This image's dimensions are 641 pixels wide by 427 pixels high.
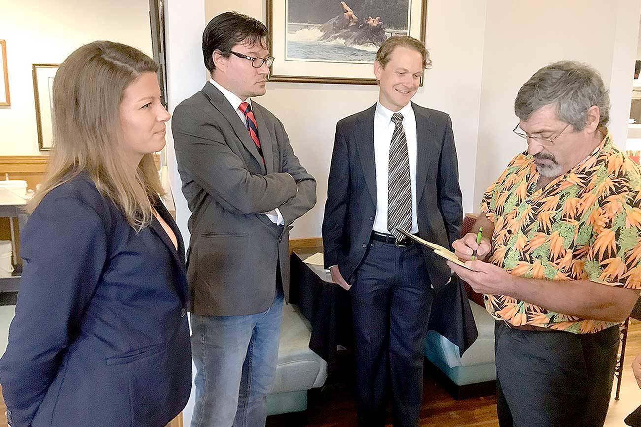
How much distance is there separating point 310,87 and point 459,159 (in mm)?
1110

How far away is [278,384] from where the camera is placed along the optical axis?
2176 millimetres

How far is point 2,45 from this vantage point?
13.3 ft

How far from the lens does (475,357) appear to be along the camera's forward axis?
2.47 m

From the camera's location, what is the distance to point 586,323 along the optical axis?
1.26m

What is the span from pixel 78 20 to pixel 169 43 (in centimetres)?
312

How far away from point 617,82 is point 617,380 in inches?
67.0

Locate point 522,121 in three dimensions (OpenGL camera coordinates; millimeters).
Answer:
(552, 251, -1330)

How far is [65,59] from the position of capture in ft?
3.27

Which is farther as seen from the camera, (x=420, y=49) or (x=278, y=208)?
(x=420, y=49)

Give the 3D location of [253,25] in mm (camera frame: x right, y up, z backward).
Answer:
(-214, 604, -1561)

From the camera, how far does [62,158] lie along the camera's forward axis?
98 centimetres

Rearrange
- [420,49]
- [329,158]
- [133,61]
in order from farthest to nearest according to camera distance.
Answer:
1. [329,158]
2. [420,49]
3. [133,61]

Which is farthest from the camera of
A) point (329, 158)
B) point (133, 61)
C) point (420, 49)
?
point (329, 158)

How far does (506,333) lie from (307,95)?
6.00ft

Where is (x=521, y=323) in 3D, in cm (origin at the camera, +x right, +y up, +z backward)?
(54, -30, -131)

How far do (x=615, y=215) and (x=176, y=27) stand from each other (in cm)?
151

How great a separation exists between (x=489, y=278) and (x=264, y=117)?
0.92 meters

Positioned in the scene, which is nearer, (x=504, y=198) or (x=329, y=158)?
(x=504, y=198)

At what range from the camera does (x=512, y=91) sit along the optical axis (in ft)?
9.44

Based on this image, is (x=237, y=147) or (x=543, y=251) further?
(x=237, y=147)

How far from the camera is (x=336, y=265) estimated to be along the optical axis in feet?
6.86

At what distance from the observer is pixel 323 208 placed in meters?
2.96
